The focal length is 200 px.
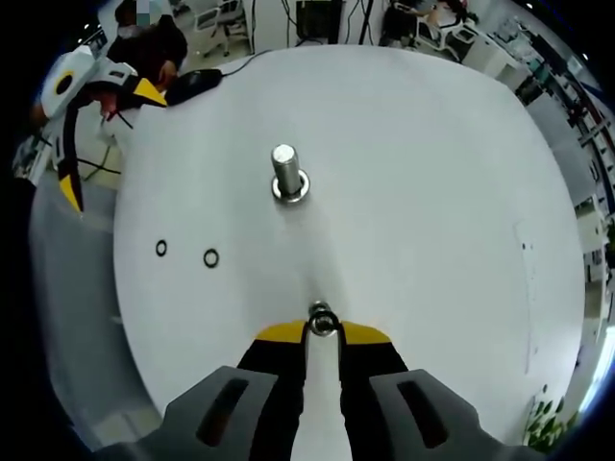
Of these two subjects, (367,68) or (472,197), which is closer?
(472,197)

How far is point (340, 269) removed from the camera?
0.603 feet

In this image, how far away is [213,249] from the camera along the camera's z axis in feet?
0.606

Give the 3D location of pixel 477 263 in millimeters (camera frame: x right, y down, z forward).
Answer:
(196, 35, 188)

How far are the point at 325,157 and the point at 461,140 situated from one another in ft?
0.743

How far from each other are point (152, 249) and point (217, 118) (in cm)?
19.0

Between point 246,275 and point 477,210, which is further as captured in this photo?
point 477,210

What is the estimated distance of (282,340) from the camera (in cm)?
8.3

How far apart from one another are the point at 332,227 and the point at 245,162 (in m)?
0.120

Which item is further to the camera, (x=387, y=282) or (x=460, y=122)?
(x=460, y=122)

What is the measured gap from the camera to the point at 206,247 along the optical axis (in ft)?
0.607

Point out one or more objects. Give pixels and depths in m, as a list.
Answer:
- small upright bolt (322, 320): 0.124 m

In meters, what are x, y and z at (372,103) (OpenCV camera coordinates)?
(0.080, -0.186, 0.236)

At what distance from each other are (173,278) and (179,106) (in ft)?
0.921

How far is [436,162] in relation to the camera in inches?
8.54

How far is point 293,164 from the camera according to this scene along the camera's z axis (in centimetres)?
13.9

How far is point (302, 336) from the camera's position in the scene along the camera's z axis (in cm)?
9.0

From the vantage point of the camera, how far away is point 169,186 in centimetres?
20.0
